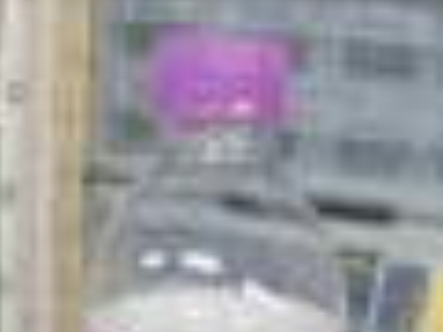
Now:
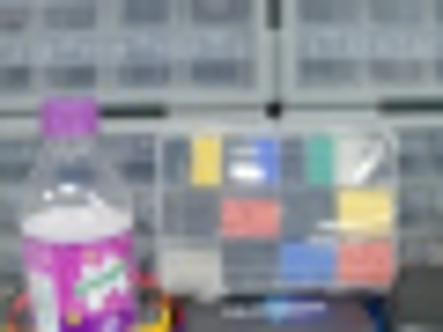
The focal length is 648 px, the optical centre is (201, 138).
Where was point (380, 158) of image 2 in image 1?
out of view
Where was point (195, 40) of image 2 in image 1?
out of view
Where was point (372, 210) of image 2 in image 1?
out of view
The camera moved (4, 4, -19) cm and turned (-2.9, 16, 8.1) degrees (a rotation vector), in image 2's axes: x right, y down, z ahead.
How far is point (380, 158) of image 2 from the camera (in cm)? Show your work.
In image 1: out of view, so can't triangulate
Depth ≈ 51.4 cm
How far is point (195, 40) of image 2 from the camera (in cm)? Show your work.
In image 1: out of view, so can't triangulate
Depth ≈ 53.9 cm
